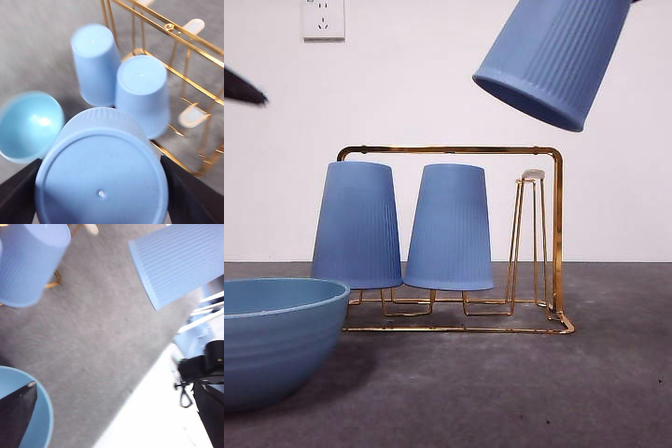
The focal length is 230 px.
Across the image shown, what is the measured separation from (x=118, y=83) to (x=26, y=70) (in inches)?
12.40

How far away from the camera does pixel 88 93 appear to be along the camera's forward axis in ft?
1.199

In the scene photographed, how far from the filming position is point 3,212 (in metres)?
0.080

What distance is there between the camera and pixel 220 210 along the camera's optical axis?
0.250ft

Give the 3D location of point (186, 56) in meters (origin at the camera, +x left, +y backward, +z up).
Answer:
(-0.141, -0.452, 0.105)

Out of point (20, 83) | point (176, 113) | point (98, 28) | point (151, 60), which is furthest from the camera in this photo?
point (20, 83)

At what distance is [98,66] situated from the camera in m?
0.310

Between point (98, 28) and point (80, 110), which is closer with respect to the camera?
point (98, 28)

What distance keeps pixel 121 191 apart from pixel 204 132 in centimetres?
32.0

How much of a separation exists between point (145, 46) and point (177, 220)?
1.393 feet

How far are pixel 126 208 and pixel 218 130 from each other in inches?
12.80

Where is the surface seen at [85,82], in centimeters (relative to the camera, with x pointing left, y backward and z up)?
(3.8, -34.4, 4.3)

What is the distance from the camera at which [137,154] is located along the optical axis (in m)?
0.097

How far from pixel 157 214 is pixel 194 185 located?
2.1 centimetres

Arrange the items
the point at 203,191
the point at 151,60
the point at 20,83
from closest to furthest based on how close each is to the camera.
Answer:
the point at 203,191 < the point at 151,60 < the point at 20,83

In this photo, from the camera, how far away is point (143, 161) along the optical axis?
0.319ft

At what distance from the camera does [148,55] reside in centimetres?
47.1

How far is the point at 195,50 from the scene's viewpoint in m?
0.251

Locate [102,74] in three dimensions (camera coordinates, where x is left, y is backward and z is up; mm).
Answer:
(13, -322, 52)

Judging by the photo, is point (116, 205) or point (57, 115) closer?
point (116, 205)

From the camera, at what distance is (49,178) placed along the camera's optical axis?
97 millimetres

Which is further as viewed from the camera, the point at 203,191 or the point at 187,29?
the point at 187,29

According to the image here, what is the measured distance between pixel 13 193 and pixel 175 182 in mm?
64
